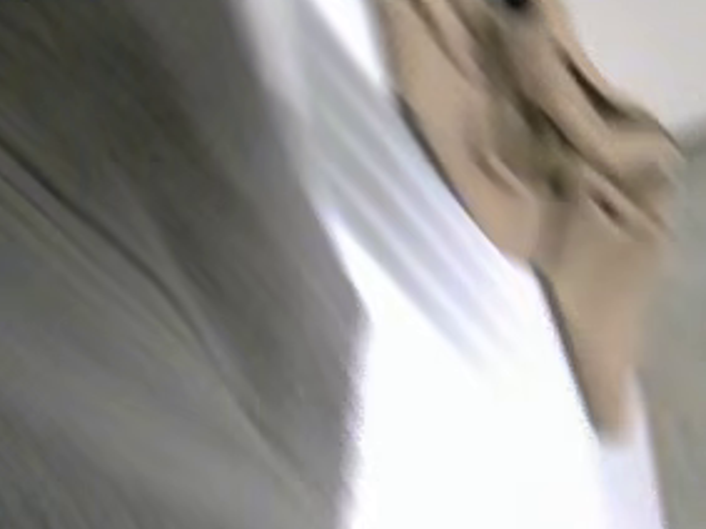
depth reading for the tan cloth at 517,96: 51.5 cm
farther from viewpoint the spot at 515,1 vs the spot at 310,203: the spot at 515,1
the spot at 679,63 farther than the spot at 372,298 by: 48.2 cm
